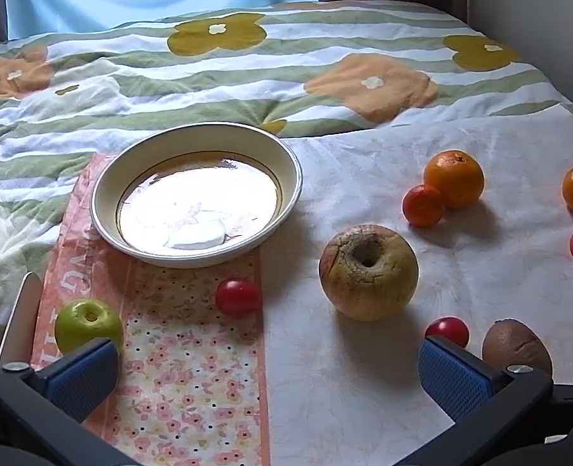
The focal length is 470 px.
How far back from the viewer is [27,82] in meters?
1.090

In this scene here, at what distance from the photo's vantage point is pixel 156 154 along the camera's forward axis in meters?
0.494

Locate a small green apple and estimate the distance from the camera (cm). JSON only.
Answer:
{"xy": [89, 325], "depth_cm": 30.9}

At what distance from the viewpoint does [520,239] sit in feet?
1.367

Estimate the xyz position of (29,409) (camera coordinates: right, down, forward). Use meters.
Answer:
(-0.049, 0.034, 0.076)

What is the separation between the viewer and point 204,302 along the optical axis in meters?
0.377

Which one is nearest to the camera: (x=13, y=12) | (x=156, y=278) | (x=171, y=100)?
(x=156, y=278)

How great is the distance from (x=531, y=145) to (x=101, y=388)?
1.840ft

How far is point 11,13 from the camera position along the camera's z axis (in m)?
1.402

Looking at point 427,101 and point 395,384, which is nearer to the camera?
point 395,384

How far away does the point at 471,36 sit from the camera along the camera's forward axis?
3.969 ft

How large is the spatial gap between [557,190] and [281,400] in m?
0.379

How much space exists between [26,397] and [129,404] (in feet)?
0.832

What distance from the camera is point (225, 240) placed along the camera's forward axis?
416 mm

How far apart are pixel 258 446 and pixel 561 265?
31.7cm

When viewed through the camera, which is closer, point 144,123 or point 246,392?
point 246,392

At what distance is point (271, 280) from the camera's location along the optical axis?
1.287 ft

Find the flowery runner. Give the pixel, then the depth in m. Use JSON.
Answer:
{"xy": [190, 390], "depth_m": 0.322}

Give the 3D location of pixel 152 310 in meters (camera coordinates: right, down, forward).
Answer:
(-0.108, 0.063, 0.371)
